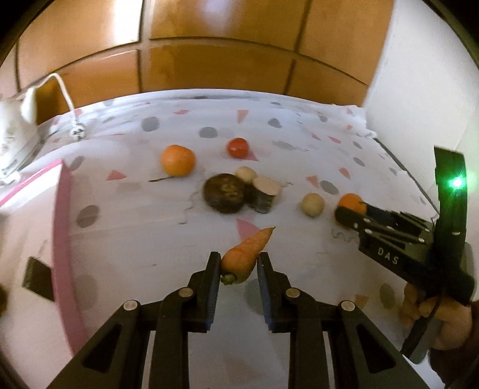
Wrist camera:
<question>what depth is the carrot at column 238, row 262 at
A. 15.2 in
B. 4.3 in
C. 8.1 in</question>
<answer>B</answer>
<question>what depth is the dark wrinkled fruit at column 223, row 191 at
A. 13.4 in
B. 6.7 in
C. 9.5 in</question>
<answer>B</answer>
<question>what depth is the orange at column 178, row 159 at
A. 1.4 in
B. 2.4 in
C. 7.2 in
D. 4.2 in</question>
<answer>C</answer>
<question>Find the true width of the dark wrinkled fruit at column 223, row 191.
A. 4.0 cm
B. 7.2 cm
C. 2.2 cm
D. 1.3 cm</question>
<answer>A</answer>
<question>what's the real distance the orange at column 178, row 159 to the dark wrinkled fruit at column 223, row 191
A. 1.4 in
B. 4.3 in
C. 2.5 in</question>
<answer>C</answer>
